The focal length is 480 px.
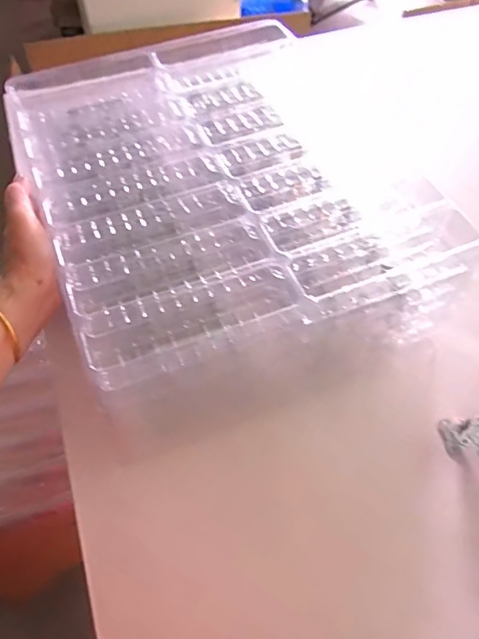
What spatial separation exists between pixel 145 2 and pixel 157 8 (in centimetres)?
4.7

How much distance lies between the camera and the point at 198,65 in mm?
619

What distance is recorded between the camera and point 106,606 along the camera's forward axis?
14.94 inches

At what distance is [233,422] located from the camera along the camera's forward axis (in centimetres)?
46.5

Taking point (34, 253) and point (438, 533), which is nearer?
point (438, 533)

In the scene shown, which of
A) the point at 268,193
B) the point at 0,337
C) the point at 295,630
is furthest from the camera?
the point at 268,193

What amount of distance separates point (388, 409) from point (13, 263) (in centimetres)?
38.5

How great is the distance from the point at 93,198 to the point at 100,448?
24.6 cm

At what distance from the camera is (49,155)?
0.529m

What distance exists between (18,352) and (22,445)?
1.190 feet

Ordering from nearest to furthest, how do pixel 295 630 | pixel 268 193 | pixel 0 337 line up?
1. pixel 295 630
2. pixel 0 337
3. pixel 268 193

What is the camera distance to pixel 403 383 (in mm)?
488

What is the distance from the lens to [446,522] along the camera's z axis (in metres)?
0.408

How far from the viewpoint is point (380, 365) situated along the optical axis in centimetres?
49.7

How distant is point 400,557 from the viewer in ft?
1.330

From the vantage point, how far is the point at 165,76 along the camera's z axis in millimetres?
560

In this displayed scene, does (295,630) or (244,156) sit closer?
(295,630)

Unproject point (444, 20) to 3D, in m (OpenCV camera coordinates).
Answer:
(0.361, -0.525, 0.894)

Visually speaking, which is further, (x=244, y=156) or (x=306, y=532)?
(x=244, y=156)

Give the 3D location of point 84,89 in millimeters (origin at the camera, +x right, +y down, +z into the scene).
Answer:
(-187, -276, 596)

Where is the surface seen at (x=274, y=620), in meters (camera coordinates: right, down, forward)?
(0.030, 0.256, 0.399)

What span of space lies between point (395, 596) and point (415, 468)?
0.110 meters

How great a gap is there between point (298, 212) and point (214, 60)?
0.944 ft
